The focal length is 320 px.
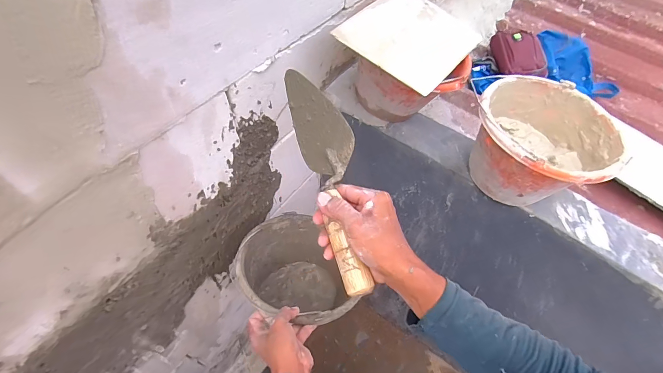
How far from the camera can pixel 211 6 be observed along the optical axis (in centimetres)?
39.9

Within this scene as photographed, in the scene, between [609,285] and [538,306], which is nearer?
[609,285]

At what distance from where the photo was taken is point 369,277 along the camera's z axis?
1.205ft

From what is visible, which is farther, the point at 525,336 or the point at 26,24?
the point at 525,336

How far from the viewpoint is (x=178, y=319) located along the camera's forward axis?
675mm

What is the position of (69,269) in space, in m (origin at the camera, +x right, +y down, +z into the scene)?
(-0.330, 0.104, 0.407)

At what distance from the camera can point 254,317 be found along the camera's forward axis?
1.799 feet

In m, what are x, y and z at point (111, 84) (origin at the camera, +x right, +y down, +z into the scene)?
(-0.234, -0.108, 0.343)

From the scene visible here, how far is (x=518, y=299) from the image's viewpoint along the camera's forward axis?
833 mm

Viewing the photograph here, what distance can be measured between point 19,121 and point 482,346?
48.6cm

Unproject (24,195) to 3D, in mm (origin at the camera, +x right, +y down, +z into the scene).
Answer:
(-306, 9, 323)

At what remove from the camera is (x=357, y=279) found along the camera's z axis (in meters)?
0.364

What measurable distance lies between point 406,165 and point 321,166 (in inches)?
14.01

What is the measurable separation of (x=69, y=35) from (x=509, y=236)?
795 millimetres

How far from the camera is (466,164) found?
2.253 feet

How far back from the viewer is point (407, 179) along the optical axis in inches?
31.05

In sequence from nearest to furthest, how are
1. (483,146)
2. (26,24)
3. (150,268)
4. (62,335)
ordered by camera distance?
(26,24) → (62,335) → (150,268) → (483,146)

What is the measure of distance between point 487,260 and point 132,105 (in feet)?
2.639

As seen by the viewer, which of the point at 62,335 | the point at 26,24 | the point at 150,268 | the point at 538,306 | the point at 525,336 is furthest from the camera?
the point at 538,306

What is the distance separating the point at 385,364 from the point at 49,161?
4.414 ft

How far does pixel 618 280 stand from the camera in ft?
1.981

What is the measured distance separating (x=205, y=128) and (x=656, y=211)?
0.939 metres

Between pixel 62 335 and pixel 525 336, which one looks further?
pixel 62 335
